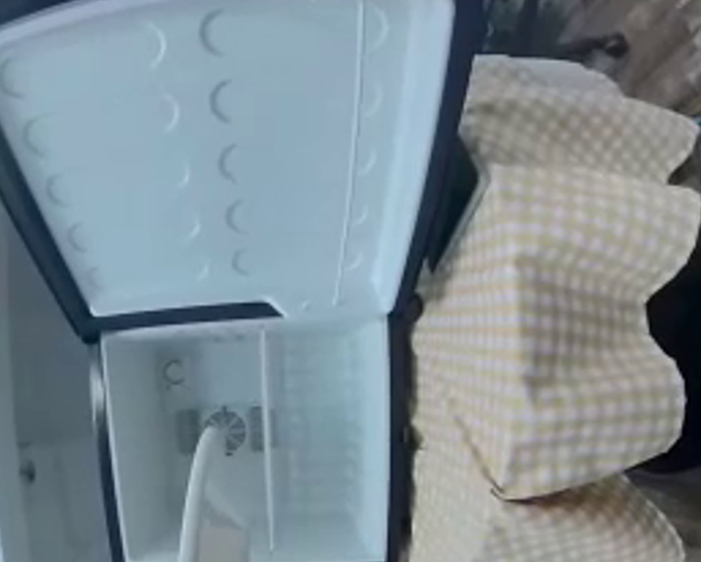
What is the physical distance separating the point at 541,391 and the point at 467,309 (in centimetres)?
12.7

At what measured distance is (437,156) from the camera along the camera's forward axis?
1.340ft

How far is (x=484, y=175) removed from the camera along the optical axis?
43.2cm

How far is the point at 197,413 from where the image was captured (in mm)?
716

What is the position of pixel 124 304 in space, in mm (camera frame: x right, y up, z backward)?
(-276, -14, -474)

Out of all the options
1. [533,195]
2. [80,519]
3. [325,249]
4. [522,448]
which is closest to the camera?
[522,448]

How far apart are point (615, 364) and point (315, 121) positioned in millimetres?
356

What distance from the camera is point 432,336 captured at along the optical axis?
0.559m

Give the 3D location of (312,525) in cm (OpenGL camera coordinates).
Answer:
(-5.2, -43.0, -65.5)

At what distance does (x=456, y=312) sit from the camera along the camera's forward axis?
0.494 metres

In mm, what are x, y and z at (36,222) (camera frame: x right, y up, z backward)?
(-320, 87, -379)

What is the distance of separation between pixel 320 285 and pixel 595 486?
0.380 metres

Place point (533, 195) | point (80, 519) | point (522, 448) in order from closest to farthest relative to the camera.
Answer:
point (522, 448), point (533, 195), point (80, 519)

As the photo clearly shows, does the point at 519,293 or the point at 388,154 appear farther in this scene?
the point at 388,154

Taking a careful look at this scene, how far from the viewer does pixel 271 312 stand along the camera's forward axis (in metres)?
0.523

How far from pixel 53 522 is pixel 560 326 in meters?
3.544

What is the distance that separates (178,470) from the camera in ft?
2.243

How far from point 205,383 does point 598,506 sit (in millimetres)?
644

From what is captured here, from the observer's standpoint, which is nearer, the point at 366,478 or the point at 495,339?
the point at 495,339

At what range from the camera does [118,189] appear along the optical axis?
0.395 m

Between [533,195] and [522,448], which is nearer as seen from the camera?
[522,448]

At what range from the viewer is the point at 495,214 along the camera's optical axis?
42.2 centimetres

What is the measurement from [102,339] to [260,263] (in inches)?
10.46
